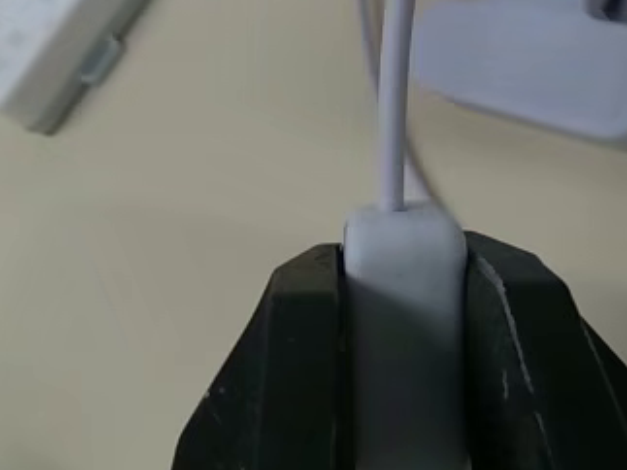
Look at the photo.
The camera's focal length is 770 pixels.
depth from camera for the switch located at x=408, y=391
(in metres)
0.083 meters

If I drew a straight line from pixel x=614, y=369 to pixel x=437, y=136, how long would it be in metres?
0.143 meters

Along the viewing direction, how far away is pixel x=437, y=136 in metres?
0.204 meters

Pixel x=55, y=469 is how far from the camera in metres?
0.240 meters

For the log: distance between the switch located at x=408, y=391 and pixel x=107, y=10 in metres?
0.284 meters

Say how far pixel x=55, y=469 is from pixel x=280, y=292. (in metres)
0.191 meters

